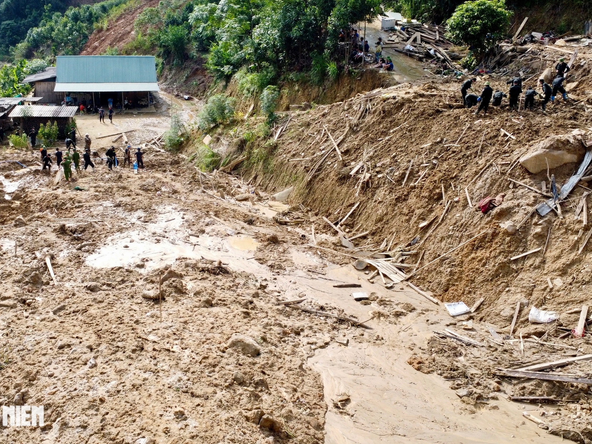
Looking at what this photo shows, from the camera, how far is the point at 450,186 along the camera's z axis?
13.7m

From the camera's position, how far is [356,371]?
923 cm

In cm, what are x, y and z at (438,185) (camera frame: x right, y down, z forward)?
(413, -105, 1384)

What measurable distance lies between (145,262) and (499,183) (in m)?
9.53

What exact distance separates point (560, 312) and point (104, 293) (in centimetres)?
999

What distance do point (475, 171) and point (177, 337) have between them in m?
9.26

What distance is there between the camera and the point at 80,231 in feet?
44.3

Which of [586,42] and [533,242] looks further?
[586,42]

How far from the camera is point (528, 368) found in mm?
8975

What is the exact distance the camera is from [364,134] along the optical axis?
16.8 metres

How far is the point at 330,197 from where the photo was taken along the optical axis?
639 inches

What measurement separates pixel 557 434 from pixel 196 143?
61.9 ft

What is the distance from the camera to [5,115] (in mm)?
24640

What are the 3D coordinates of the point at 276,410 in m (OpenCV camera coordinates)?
(-0.32, 3.08, 7.69)

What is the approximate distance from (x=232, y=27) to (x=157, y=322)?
72.5 ft

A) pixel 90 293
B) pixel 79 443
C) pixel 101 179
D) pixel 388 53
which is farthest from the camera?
pixel 388 53

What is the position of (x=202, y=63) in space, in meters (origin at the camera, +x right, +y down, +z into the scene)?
(-7.28, -12.40, 36.46)

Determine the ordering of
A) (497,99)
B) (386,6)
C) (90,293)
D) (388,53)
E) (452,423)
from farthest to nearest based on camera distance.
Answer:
(386,6) > (388,53) > (497,99) > (90,293) > (452,423)

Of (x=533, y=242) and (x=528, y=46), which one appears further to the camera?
(x=528, y=46)

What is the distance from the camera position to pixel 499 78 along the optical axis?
17.5 meters

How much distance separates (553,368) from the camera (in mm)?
8828

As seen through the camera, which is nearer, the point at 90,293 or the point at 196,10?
the point at 90,293

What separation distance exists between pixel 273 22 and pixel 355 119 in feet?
30.6
